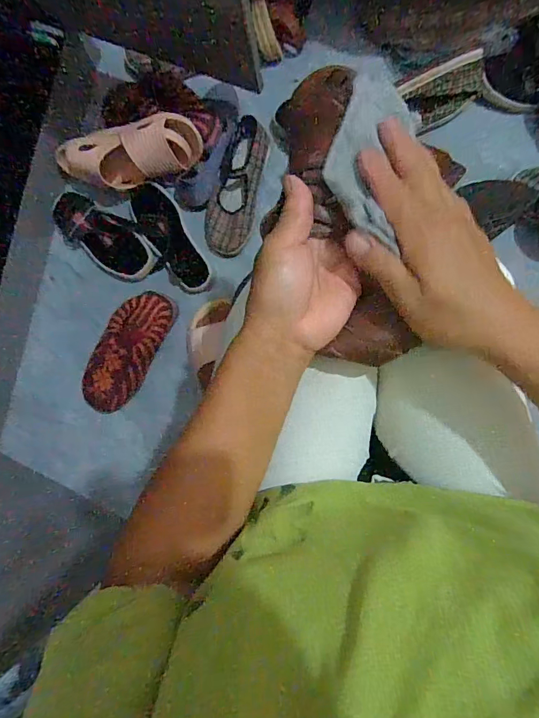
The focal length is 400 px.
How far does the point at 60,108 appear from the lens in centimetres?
76.5

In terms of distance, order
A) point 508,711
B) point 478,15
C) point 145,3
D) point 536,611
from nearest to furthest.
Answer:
point 508,711 < point 536,611 < point 478,15 < point 145,3

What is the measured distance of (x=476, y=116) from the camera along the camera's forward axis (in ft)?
2.296

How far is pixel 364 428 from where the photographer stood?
1.225 feet

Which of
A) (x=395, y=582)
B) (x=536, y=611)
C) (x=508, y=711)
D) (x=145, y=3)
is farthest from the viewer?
(x=145, y=3)

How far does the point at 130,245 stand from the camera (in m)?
0.767

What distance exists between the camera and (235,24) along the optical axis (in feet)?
2.359

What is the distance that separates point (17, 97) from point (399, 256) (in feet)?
2.630

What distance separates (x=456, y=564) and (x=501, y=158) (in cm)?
74.7

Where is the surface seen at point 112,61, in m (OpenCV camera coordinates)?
(-0.306, -0.579, 0.788)

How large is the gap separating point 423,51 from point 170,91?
448 millimetres

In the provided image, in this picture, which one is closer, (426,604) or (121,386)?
(426,604)

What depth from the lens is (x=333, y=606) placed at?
8.23 inches

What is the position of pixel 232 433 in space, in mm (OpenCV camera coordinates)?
(-27, 53, 287)

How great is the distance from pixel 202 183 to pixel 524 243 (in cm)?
56.5

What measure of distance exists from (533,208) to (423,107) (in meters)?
0.248

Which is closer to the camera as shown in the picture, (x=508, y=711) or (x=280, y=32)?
(x=508, y=711)

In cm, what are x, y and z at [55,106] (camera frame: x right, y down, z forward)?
(-40.1, -47.4, 76.0)

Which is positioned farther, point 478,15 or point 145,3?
point 145,3

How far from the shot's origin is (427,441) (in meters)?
0.346

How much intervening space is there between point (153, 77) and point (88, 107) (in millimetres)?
149

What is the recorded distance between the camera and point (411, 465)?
0.360 meters

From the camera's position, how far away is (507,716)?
16.1 cm
